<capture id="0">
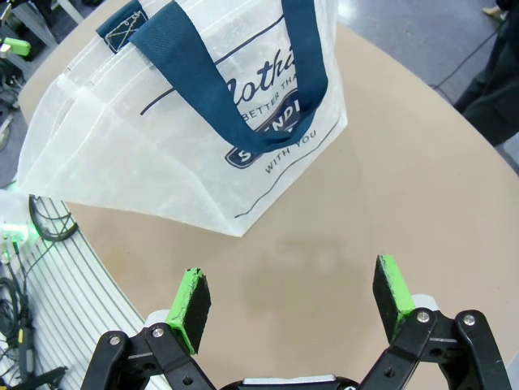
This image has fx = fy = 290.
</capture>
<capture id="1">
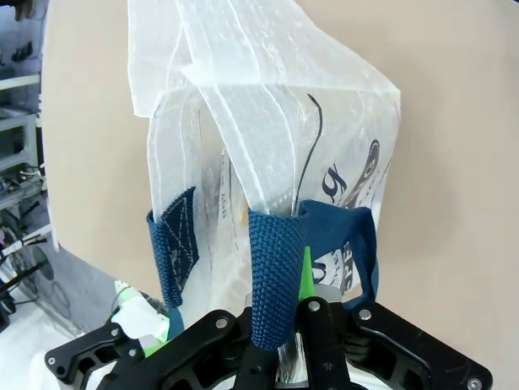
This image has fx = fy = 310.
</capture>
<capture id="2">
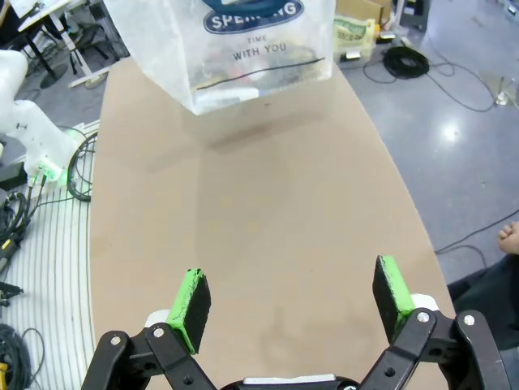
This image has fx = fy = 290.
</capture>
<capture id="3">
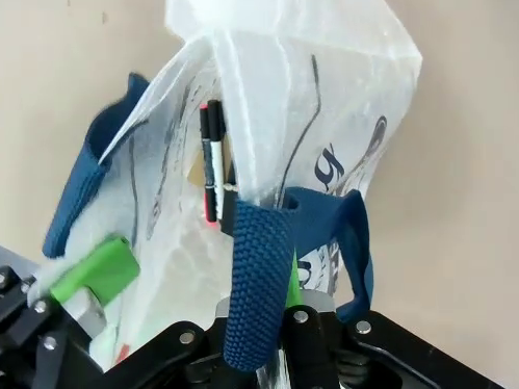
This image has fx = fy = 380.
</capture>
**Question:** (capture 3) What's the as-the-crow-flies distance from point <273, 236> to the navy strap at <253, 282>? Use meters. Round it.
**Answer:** 0.01 m

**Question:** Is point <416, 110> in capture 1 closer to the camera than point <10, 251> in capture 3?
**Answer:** yes

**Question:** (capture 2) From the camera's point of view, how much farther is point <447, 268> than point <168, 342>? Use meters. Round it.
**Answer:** 1.03 m

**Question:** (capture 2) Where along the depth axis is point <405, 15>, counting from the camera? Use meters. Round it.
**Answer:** 1.66 m

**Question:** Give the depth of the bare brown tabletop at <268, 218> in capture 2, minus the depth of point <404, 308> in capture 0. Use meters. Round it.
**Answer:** 0.39 m

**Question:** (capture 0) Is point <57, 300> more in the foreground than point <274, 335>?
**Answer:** no

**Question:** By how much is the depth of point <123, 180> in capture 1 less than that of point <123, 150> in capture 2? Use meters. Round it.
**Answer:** 0.11 m

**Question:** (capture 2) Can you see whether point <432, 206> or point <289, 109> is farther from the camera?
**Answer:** point <432, 206>

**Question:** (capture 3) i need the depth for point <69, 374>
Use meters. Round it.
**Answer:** 0.10 m

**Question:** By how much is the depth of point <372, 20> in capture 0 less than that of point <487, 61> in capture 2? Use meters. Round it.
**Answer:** 0.30 m

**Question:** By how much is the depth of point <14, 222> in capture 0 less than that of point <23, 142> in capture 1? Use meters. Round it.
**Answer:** 1.08 m

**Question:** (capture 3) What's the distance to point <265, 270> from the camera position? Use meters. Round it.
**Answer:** 0.08 m

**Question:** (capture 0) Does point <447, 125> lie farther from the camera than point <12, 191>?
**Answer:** no

